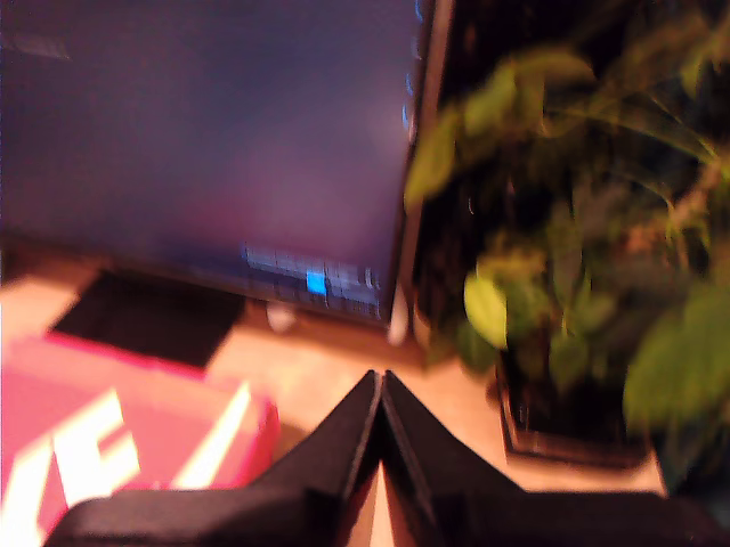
estimated depth of pixel [382, 261]: 40 cm
viewer distance to the shoebox at [114, 445]: 35 cm
distance from camera to pixel [477, 445]: 49 cm
farther one between pixel [510, 388] and pixel [342, 463]: pixel [510, 388]
